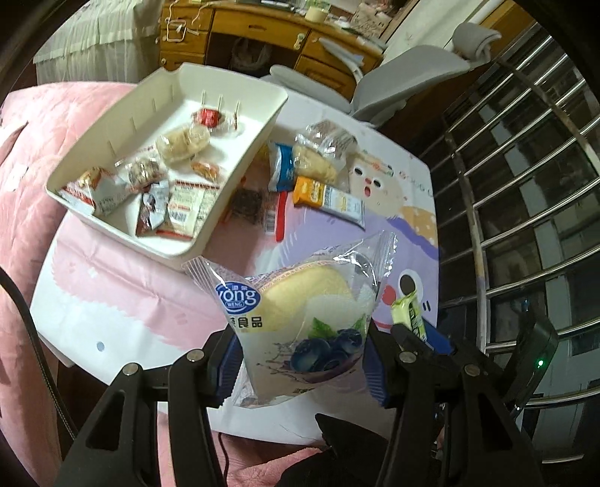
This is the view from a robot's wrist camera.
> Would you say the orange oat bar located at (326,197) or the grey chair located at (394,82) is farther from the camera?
the grey chair
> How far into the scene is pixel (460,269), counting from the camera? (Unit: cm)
46.2 centimetres
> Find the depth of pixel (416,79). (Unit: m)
0.411 metres
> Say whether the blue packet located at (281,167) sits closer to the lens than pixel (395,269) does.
yes
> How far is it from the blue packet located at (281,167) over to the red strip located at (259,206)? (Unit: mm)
67 millimetres
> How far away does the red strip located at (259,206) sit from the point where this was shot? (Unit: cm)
31.1 centimetres
